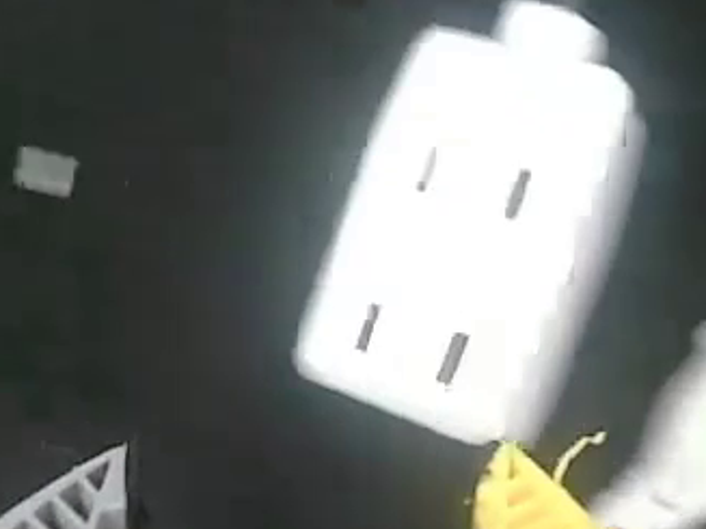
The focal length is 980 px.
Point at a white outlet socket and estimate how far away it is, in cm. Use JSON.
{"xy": [471, 245], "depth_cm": 12.1}
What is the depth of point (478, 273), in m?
0.12
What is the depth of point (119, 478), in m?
0.12
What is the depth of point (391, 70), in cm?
14.0
